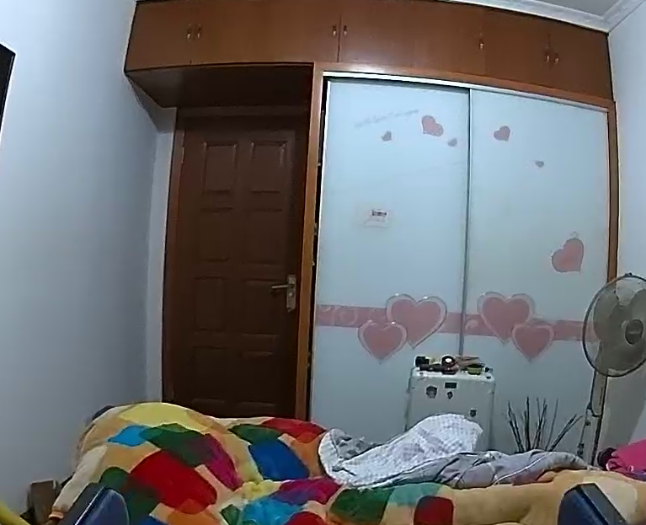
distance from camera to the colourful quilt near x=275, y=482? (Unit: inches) 45.7in
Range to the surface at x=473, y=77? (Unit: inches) 96.5in
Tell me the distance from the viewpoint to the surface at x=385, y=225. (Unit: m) 2.482m
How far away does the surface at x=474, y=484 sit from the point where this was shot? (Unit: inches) 40.0in
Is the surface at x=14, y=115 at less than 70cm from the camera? no
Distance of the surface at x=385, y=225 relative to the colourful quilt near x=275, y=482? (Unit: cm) 155.4cm
